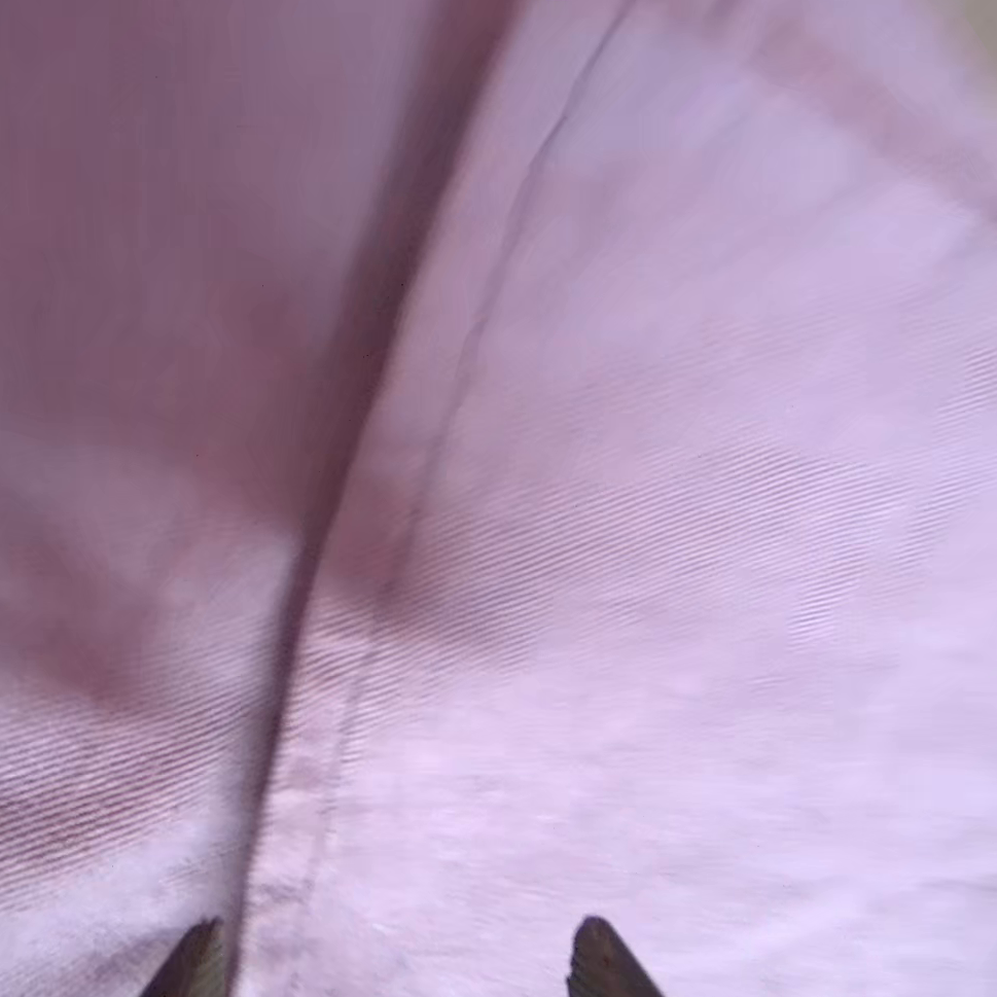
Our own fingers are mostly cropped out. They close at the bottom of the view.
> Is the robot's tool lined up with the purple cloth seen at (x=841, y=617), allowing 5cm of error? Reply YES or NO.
NO
